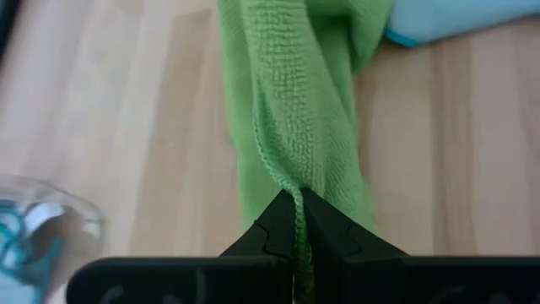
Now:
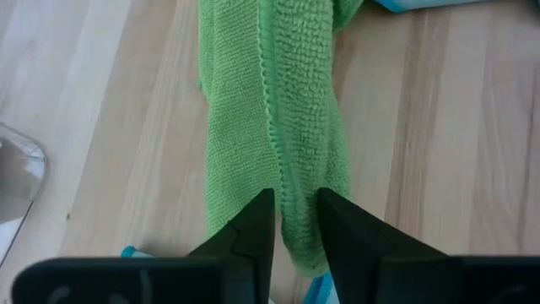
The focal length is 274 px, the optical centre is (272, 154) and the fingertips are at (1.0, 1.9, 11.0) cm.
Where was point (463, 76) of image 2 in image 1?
[495, 100]
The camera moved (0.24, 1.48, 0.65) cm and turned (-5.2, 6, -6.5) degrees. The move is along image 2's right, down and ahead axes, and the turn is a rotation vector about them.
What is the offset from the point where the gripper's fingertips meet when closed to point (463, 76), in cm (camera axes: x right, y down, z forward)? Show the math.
Same point in image 1: (495, 100)
Lens distortion: small
Corrected for the turn = (495, 100) rotated by (5.2, -6, 6.5) degrees = (460, 102)
Shift in y = 102 − 76 = 26 px
Pixels from centre = 102 − 154 = -52 px
Depth = (focal length × move down − pixels from centre × move ahead) ÷ shift = (274 × 1.48 − (-52) × 0.65) ÷ 26 = (405.52 − (-33.8)) ÷ 26 = 439.32 ÷ 26 = 16.9 cm
Right of the camera ≈ 12.0 cm
Down from the camera ≈ -4.9 cm
From the fingertips = (right, down, depth) − fingertips = (12.0, -4.9, 16.9) − (1.0, 1.9, 11.0) = (11.0, -6.8, 5.9) cm
Between the fingers? no
